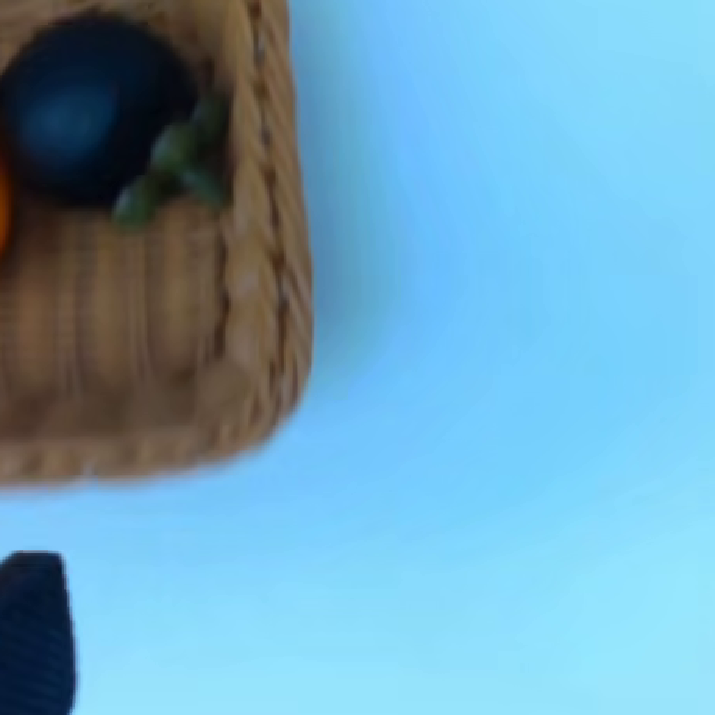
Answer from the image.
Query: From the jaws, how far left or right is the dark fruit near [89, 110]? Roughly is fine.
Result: Left by 0.09 meters
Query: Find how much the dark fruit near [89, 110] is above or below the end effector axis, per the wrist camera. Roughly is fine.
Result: Up by 0.03 meters
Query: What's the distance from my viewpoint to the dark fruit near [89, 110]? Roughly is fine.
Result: 0.29 meters
